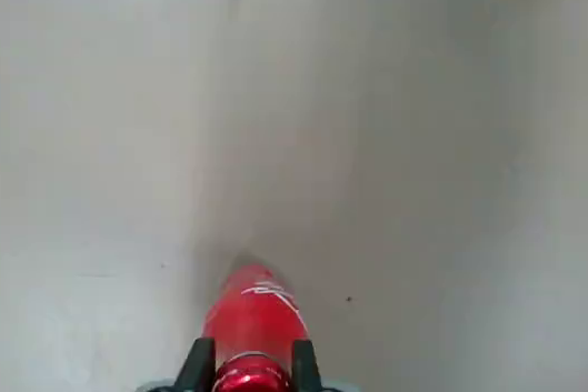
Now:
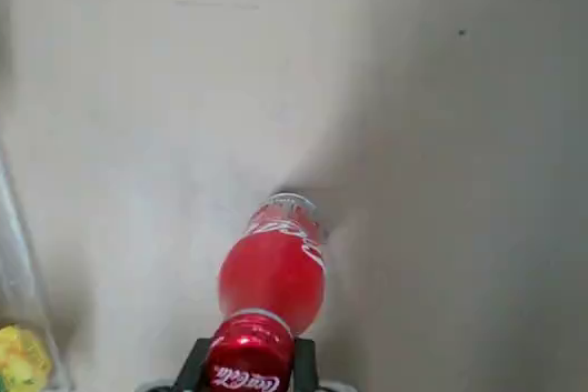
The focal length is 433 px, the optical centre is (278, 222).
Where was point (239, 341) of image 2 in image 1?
moved
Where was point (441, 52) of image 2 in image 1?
[331, 317]
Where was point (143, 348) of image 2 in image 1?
out of view
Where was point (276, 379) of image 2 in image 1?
moved
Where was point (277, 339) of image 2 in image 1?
moved
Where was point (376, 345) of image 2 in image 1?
out of view
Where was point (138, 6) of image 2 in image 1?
[36, 278]
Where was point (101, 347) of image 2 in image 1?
out of view
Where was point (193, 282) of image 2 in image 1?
out of view
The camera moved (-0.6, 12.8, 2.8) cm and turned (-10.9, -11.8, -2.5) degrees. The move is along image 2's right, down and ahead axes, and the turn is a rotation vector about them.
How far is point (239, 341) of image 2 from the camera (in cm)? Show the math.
Same point in image 1: it moved, so can't triangulate
Depth by eye ≈ 13.1 cm
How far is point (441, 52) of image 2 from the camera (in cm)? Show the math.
Same point in image 1: (331, 317)
Lens distortion: small
With the camera's turn undone = (331, 317) rotated by (10.9, 11.8, 2.5) degrees = (420, 240)
Shift in y = 240 - 52 = 188 px
Pixels from centre = 240 - 222 = 18 px
Depth = (focal length · move down - pixels from centre · move ahead) / shift = (433 · 12.8 - 18 · 2.8) / 188 = (5542.4 - 50.4) / 188 = 5492 / 188 = 29.2 cm
